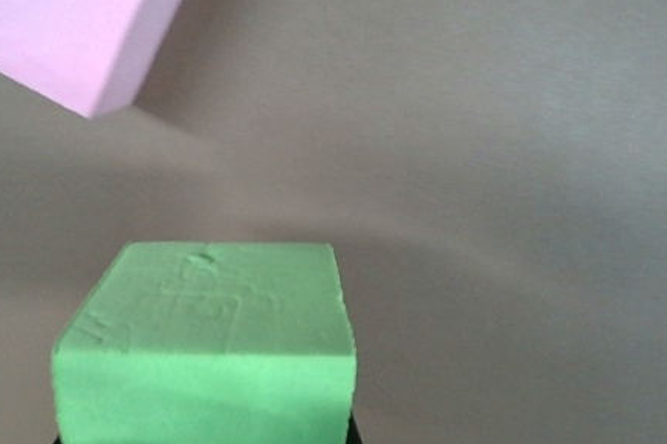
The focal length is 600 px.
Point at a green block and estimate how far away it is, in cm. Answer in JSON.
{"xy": [205, 365], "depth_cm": 11.3}
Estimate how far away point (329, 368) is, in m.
0.11
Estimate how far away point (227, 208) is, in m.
0.26
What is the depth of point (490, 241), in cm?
25.7
